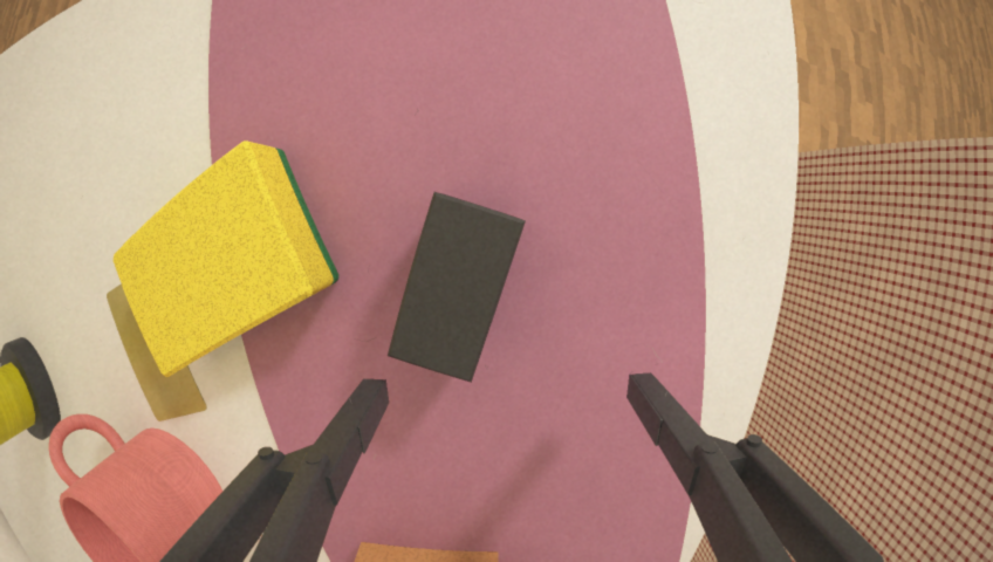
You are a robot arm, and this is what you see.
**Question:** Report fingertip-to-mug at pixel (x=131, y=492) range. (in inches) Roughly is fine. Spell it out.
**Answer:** Eight inches

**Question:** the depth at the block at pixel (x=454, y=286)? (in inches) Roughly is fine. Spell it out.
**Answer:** Five inches

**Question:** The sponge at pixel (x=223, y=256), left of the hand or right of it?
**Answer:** Left

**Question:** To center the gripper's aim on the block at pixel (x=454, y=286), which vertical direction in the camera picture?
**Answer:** Up

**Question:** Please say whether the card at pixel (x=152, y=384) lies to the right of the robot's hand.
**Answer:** No

